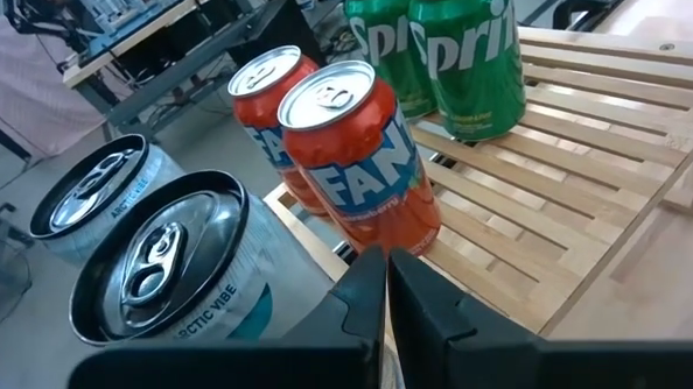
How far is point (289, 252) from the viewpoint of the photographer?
0.107 metres

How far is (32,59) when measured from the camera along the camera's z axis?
3516mm

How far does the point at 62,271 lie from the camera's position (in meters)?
2.462

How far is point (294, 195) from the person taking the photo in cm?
29.8

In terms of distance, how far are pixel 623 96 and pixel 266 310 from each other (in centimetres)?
30.0

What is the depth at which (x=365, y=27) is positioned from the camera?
11.25 inches

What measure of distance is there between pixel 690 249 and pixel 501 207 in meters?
0.233

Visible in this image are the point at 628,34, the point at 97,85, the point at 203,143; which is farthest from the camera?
the point at 203,143

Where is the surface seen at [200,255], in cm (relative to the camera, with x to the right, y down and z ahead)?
(-3.7, 1.5, 9.5)

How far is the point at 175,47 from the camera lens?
260.7 cm

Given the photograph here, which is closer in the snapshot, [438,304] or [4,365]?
[438,304]

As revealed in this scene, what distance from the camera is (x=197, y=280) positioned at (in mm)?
89

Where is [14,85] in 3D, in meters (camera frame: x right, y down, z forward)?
(-3.137, -1.030, 3.576)

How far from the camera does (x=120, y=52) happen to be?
2255 millimetres

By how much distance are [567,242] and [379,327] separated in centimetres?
19.7

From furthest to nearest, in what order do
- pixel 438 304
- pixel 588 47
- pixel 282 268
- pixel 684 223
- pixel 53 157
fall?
1. pixel 53 157
2. pixel 684 223
3. pixel 588 47
4. pixel 282 268
5. pixel 438 304

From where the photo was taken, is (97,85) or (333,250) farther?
(97,85)

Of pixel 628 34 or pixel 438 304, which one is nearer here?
pixel 438 304

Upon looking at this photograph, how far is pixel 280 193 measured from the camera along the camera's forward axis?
36.2 cm

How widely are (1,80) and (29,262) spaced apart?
1.982 meters

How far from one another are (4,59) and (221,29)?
2405 millimetres

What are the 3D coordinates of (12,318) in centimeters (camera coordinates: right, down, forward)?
(-206.9, 77.0, 233.8)

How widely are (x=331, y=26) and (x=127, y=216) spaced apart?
3467mm
